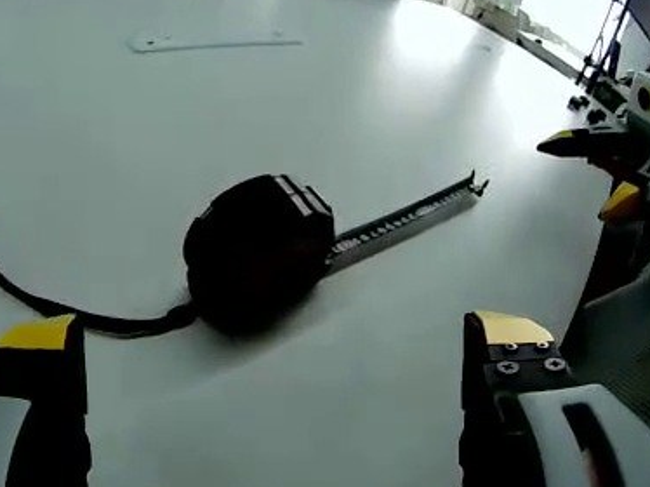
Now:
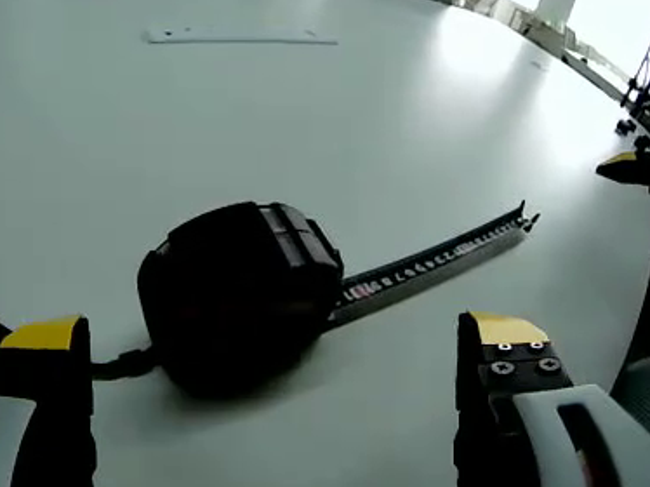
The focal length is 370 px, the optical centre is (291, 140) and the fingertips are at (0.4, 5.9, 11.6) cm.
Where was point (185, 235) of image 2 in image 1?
[223, 201]
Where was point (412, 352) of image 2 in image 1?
[389, 295]
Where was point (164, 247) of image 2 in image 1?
[207, 213]
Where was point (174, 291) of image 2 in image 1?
[219, 244]
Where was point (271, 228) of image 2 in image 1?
[285, 191]
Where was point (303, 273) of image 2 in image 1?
[311, 220]
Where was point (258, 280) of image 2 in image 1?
[282, 227]
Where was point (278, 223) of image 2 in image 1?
[289, 187]
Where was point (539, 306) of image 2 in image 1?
[495, 257]
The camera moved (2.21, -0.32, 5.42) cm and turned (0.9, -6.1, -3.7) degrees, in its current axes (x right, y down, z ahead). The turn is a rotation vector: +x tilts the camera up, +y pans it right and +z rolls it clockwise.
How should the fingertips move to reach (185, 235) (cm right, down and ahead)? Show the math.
Match in image 1: (223, 201)
Lens distortion: small
With the camera's turn undone = (223, 201) rotated by (-0.9, 6.1, 3.7) degrees = (259, 203)
Disparity in x = 259 - 185 = 74 px
Pixels from centre = 259 - 291 = -32 px
Depth = (focal length * move right - pixels from centre * move ahead) / disparity = (370 * 2.21 - (-32) * 5.42) / 74 = (817.7 - (-173.44)) / 74 = 991.14 / 74 = 13.4 cm
Right of the camera: about -4.0 cm
Down from the camera: about 3.6 cm
From the fingertips = (right, down, depth) - fingertips = (-4.0, 3.6, 13.4) - (0.4, 5.9, 11.6) = (-4.4, -2.3, 1.8) cm
Is that point where the fingertips would close? no
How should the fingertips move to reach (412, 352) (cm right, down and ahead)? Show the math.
Match in image 1: (389, 295)
Lens distortion: too large to triangulate
Depth: about 18.0 cm
Right of the camera: about 7.0 cm
Down from the camera: about 12.2 cm
From the fingertips = (right, down, depth) - fingertips = (7.0, 12.2, 18.0) - (0.4, 5.9, 11.6) = (6.6, 6.3, 6.4) cm
Is that point where the fingertips would close? no
